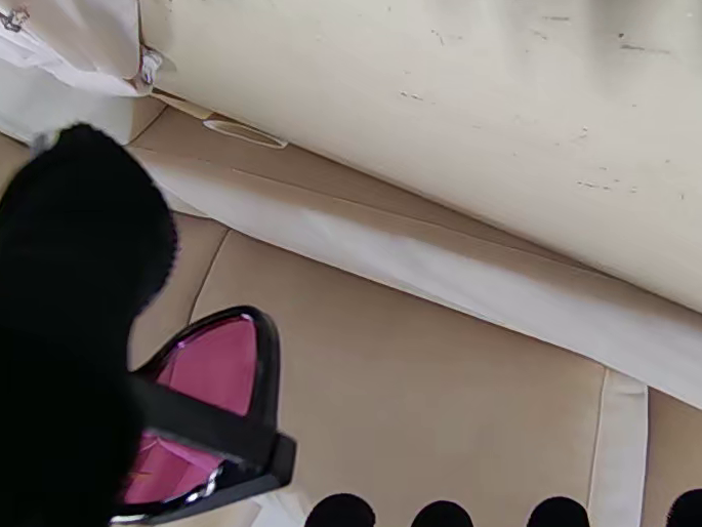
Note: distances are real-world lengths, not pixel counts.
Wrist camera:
The spot at (312, 374) lies at a distance from the spot at (592, 467) of about 239 mm.
The 3D distance between the spot at (458, 483) and the spot at (563, 354) comes to 128 mm.
The z-distance from the camera to the spot at (592, 467) is 361 mm.
The spot at (339, 143) is at a depth of 538 mm.
Comparing how far the spot at (228, 192) and the spot at (312, 374) are from the camera, the nearer is the spot at (312, 374).
